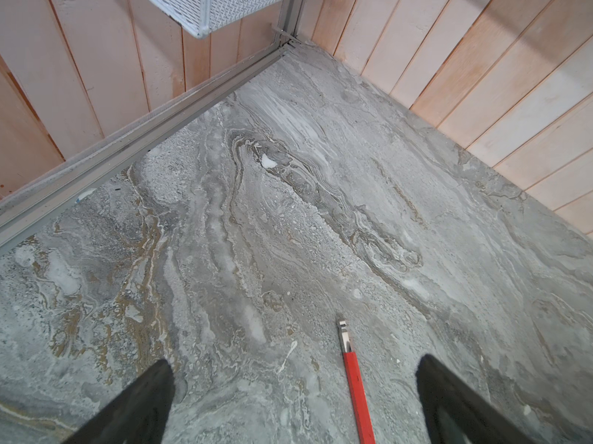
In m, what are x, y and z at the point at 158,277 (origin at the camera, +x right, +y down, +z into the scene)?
(-0.121, 0.046, 0.217)

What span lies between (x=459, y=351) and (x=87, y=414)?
0.340 metres

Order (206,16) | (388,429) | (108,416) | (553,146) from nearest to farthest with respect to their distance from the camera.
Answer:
(108,416), (206,16), (388,429), (553,146)

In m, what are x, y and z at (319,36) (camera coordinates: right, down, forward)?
(0.046, -0.352, 0.514)

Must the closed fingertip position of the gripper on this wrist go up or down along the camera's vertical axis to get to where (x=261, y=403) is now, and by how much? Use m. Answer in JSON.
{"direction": "down", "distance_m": 0.083}

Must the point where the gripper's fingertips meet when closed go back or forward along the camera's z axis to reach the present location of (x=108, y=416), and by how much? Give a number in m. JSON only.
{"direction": "back", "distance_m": 0.027}

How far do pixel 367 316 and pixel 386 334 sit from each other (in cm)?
2.5

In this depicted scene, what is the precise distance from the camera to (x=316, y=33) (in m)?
0.514

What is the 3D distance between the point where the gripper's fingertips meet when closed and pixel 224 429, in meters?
0.138

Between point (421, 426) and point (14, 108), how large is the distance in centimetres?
45.1

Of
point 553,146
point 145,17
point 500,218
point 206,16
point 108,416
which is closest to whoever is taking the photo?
point 108,416

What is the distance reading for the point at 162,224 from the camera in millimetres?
239

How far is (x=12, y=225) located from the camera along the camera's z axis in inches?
8.39

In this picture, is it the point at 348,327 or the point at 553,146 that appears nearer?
the point at 348,327

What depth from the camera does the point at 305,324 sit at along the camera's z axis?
0.236 m

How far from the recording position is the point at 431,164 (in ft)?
1.395

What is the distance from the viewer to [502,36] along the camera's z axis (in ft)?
1.311

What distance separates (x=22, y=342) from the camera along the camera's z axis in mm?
171

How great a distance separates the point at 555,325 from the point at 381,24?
51.9cm

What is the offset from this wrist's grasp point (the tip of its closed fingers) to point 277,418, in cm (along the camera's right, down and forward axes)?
(-1.4, 9.3, 10.2)

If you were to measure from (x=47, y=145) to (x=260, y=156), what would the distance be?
0.220 metres

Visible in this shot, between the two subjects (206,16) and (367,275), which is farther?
(367,275)

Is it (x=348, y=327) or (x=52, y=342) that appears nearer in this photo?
(x=52, y=342)

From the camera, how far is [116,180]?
246 millimetres

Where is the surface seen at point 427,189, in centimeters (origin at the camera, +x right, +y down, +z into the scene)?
(20.2, -4.6, 39.0)

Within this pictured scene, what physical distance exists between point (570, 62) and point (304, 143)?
0.419 metres

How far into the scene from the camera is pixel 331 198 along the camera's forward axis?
0.321 meters
